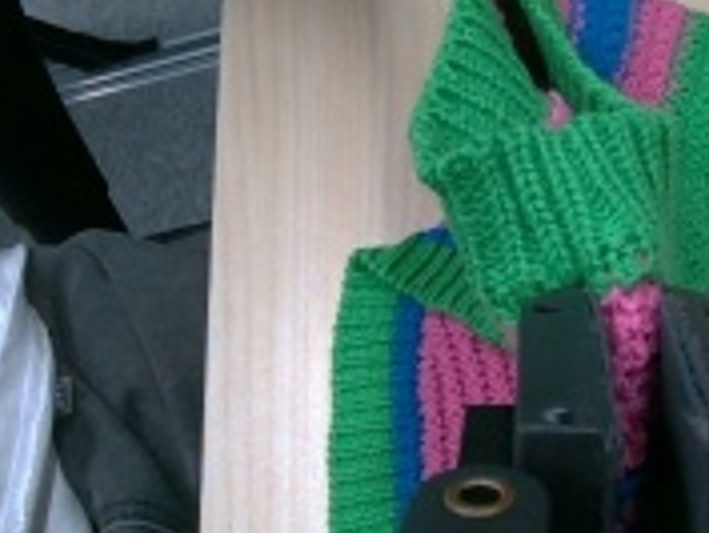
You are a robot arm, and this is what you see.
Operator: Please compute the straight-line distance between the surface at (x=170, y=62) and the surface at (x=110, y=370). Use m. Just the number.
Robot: 1.093
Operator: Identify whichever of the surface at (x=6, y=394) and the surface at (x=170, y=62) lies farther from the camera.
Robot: surface at (x=170, y=62)
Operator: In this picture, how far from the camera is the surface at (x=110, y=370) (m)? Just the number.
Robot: 0.380
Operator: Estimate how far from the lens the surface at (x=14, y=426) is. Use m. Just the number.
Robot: 0.336
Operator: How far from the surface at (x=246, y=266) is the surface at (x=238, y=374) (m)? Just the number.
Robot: 0.035
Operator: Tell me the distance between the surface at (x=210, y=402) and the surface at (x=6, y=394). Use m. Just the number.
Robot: 0.133
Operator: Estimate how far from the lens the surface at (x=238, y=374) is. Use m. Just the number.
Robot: 0.243
